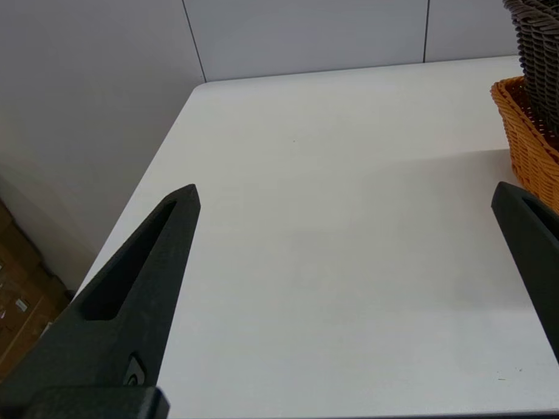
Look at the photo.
Q1. Pixel (2, 255) further away than pixel (371, 201)?
A1. Yes.

Q2. Hey, which is nearer the camera, pixel (449, 394) or pixel (36, 255)?
A2. Pixel (449, 394) sits closer.

Q3. Guess how far pixel (25, 37) is from the lens. Measure in cm.
A3. 70.6 cm or so.

Q4. How do pixel (531, 334) and pixel (109, 213) compare, which is closer to the camera?
A4. That's pixel (531, 334).

Q5. dist pixel (449, 394) to pixel (2, 255) (cm)?
A5. It comes to 106.7 cm.

